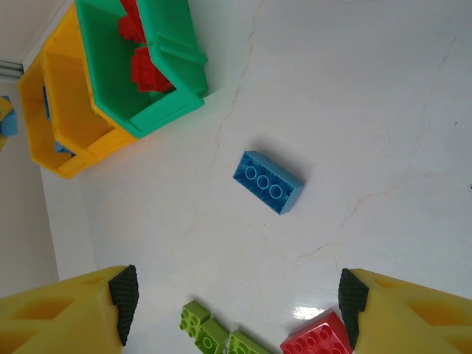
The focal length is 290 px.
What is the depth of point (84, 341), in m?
0.064
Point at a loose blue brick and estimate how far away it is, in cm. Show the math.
Location: (269, 182)
Opposite edges: (239, 162), (295, 201)
Size in the image = √((295 − 239)² + (201 − 162)²) = 68 px
Real size ≈ 6.7 cm
Distance = focal length × real size ÷ size in the image = 290 × 6.7 ÷ 68 = 28.6 cm
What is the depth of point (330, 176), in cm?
25.5
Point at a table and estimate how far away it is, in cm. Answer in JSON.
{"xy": [383, 88], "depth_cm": 22.3}
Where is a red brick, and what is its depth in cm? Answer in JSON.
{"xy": [317, 341], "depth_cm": 25.5}
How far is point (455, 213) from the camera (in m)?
0.202
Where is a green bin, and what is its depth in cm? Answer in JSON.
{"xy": [181, 66], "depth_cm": 29.6}
